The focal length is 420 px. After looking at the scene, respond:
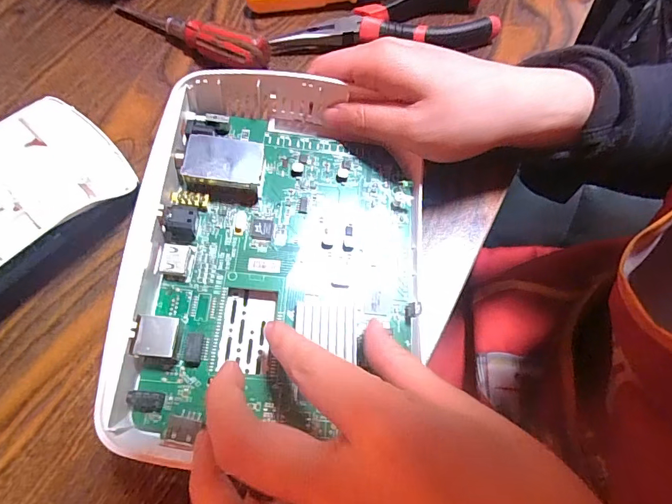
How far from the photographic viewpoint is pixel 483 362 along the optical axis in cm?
37.0

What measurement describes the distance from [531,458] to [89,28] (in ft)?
1.26

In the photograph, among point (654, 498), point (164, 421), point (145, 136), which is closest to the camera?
point (164, 421)

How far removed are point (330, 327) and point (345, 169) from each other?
86 millimetres

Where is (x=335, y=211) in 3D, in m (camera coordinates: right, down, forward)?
(0.000, -0.021, 0.220)

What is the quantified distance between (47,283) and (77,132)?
0.343ft

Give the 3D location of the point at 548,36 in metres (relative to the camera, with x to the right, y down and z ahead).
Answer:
(0.150, -0.152, 0.299)

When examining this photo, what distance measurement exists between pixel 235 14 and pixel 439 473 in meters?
0.33

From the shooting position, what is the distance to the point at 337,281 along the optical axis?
20.6cm

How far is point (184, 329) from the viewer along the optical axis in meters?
0.19

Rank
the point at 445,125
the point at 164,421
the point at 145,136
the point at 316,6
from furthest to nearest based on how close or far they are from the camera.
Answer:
the point at 316,6
the point at 145,136
the point at 445,125
the point at 164,421

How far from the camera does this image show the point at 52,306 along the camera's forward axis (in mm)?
227

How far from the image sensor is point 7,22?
324 millimetres

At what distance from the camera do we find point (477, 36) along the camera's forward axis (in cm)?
29.2

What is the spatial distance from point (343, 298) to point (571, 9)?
0.28 m

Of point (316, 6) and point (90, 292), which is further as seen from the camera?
point (316, 6)

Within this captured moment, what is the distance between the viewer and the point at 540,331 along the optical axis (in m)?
0.38

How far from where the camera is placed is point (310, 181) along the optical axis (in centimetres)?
22.3

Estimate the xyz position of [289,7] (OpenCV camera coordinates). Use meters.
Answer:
(-0.034, -0.182, 0.314)

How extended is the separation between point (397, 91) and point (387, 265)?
3.37 inches

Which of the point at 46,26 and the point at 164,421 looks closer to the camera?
the point at 164,421

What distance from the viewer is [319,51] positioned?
0.983 feet

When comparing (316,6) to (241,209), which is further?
(316,6)
